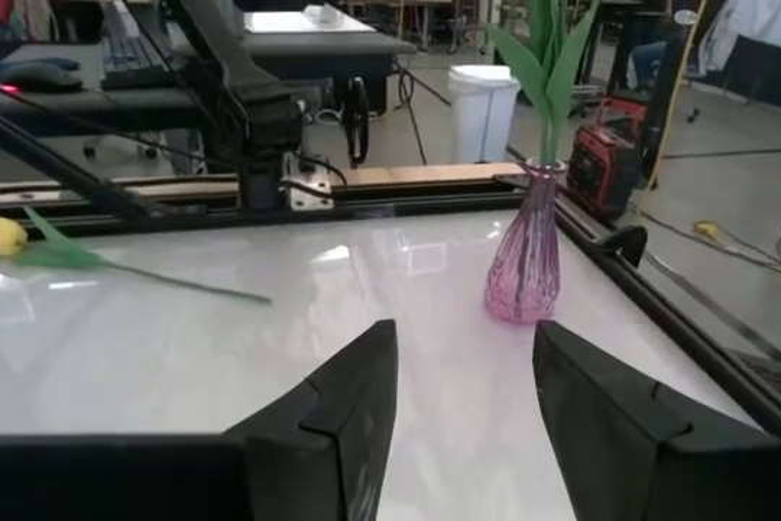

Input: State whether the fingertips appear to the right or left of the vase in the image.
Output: left
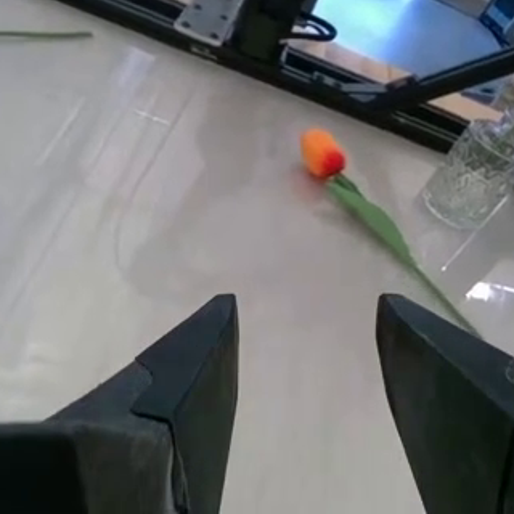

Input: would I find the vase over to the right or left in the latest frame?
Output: right
